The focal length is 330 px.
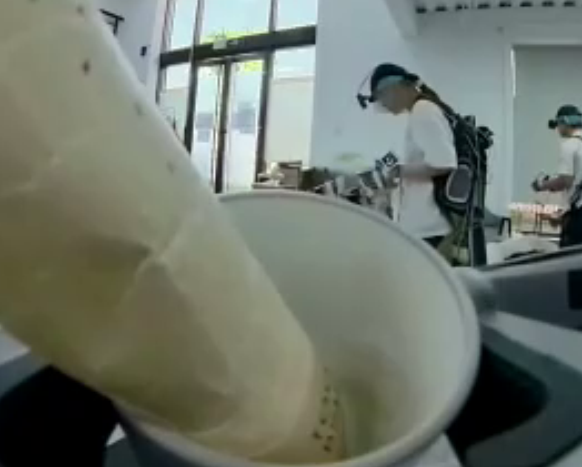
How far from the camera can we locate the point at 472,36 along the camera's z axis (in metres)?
3.134

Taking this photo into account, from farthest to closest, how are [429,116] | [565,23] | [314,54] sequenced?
[314,54] > [565,23] > [429,116]

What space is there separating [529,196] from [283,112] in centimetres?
345.6

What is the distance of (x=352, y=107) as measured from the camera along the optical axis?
388.8 cm

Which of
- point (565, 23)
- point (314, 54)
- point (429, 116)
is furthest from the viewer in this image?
point (314, 54)

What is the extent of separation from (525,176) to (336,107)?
2.391 metres

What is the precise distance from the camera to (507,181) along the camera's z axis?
10.914ft

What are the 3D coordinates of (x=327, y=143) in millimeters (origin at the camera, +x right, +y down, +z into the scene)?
(471, -1122, 4100)

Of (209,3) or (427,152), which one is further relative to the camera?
(209,3)

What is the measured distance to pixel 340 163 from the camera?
3.955 metres

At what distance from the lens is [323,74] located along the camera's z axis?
13.007ft

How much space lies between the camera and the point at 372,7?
351.5cm

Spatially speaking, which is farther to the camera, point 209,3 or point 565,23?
point 209,3

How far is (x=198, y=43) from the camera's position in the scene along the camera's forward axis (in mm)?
5136

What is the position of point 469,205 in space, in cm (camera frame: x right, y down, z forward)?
(68.4, -8.4, 120.7)

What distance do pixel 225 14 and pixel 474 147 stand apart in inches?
210.78

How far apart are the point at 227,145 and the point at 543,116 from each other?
449.6 centimetres

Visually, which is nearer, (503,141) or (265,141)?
(503,141)

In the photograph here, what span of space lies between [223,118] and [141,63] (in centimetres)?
214.5

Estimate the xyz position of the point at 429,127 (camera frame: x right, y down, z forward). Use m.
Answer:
(0.547, -0.393, 1.206)

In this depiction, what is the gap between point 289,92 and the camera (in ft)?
15.175

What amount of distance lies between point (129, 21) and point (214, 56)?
237.5 centimetres

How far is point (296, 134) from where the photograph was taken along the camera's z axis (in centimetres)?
468.0
